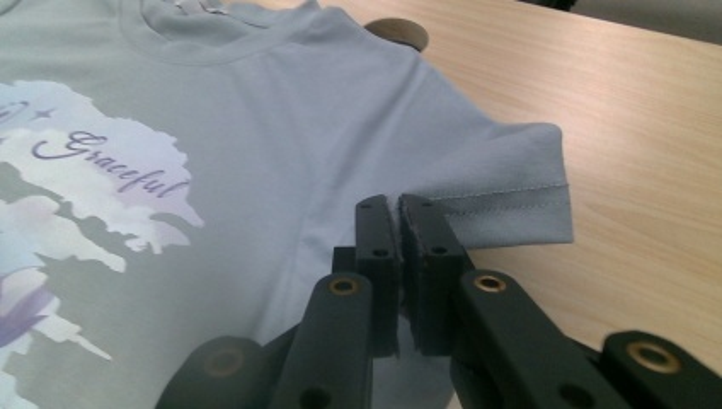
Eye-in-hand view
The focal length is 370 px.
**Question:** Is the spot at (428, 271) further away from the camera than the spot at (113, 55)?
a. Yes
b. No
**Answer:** b

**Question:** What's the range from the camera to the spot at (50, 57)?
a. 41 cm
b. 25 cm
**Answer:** b

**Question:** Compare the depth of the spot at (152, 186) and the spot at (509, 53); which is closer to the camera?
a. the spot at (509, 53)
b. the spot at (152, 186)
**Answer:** b

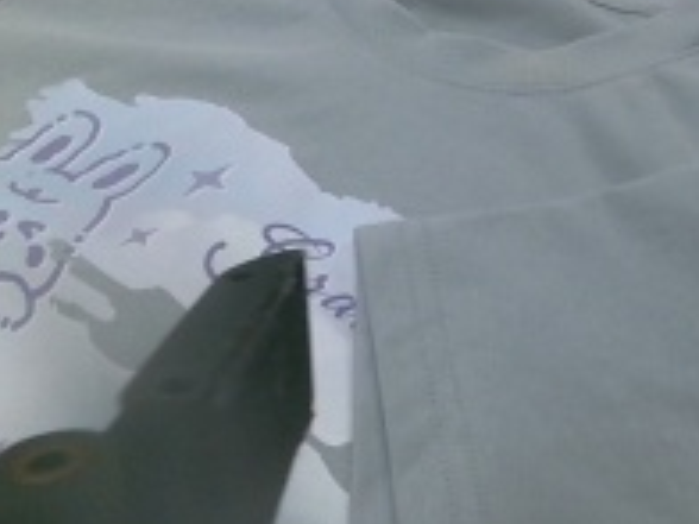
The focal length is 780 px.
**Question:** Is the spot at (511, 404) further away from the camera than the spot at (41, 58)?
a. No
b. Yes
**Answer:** a

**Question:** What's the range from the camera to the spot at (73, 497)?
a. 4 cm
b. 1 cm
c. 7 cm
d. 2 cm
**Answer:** c

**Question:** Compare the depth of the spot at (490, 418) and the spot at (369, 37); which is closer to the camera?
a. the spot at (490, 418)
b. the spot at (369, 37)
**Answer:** a

